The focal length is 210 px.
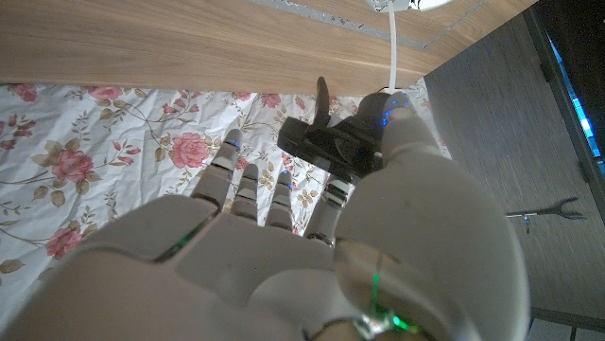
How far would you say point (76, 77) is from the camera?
38.7cm

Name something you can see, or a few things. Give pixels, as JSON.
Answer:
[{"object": "tube", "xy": [392, 43]}]

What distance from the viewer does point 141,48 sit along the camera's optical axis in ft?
1.220

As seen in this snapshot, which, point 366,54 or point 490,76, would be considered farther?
point 490,76

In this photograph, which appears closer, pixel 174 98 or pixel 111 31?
pixel 111 31

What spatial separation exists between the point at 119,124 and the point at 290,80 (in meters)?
0.407

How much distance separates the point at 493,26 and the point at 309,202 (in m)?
0.750

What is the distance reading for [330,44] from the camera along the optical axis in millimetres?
505

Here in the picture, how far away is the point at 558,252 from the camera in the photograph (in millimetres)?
1460

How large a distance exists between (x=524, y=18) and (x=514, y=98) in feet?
1.514

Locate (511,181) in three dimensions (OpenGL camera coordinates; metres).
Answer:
(1.534, -0.023, -1.575)

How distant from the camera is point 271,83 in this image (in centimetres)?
59.0

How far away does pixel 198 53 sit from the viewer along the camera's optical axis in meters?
0.418

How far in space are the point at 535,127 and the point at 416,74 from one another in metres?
1.322

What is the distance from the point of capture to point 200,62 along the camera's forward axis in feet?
1.450

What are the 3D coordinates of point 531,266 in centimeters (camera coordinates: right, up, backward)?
(167.1, -60.5, -156.6)

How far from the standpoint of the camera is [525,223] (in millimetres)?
1548

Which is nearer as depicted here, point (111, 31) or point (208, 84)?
point (111, 31)
